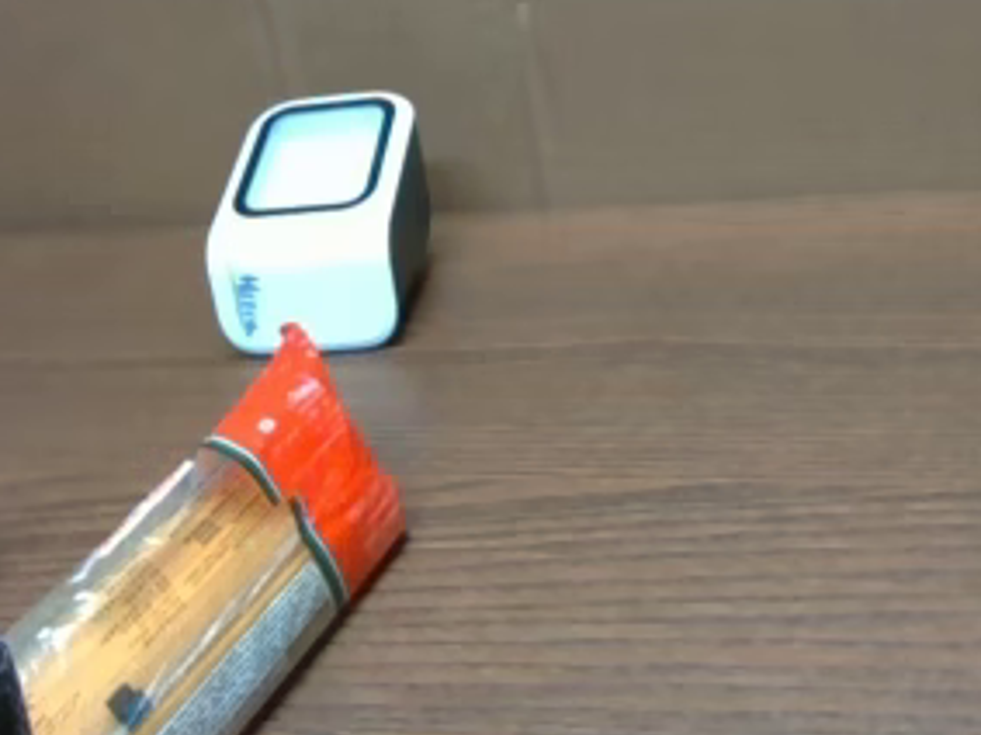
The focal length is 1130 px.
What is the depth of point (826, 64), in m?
0.595
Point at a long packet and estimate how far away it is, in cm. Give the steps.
Pixel: (161, 643)
Edge pixels: (81, 566), (254, 710)
Apparent size = sqrt((254 - 81)**2 + (710 - 566)**2) = 225 px
Real size ~ 6.3 cm
Distance = focal length * real size / apparent size = 1130 * 6.3 / 225 = 31.6 cm
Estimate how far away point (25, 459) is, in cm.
49.0
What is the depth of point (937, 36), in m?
0.576
